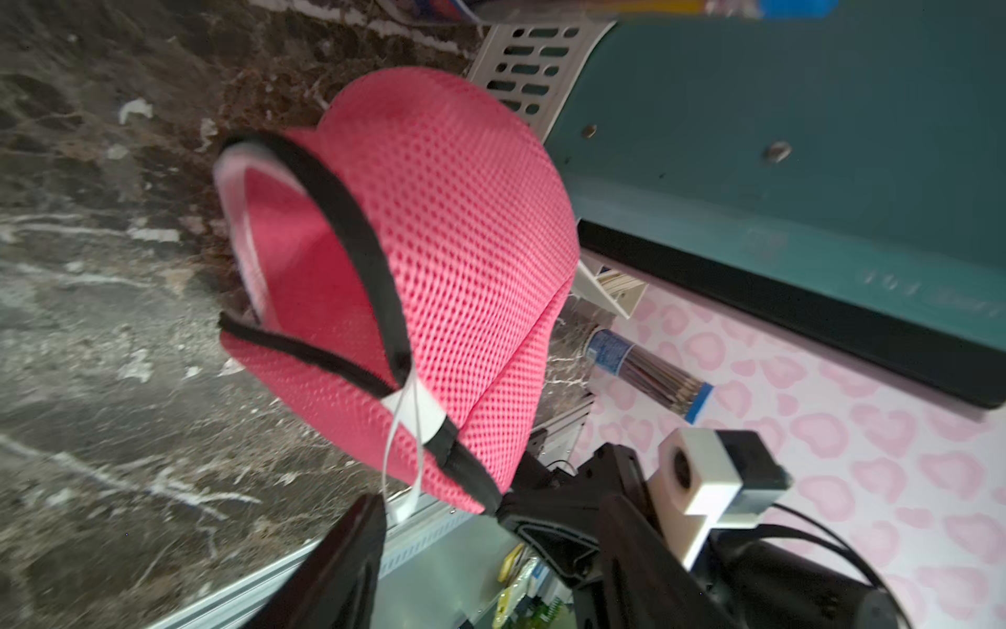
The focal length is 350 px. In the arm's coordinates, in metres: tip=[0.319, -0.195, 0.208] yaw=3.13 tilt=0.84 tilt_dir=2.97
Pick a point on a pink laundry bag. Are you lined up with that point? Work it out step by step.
Pink laundry bag: at (400, 215)
Spot straight below the gripper: (400, 425)
Gap right in the image ≈ 0.017 m
Gap up in the image ≈ 0.061 m
Image right, in the arm's axes = (cos(yaw), sin(yaw)) = (cos(3.13), sin(3.13)) = (-1.000, 0.012)
Image up, in the arm's axes = (-sin(yaw), cos(yaw)) = (-0.012, -1.000)
Move = gap right × image right + gap up × image up = 0.017 × (-1.000, 0.012) + 0.061 × (-0.012, -1.000) = (-0.018, -0.061) m
Target = tip + move = (0.319, -0.195) + (-0.018, -0.061) = (0.301, -0.256) m
Length of the move = √((-0.018)² + (-0.061)²) = 0.064 m
Lined up (within 0.02 m)? 0.064 ≥ 0.02, so no
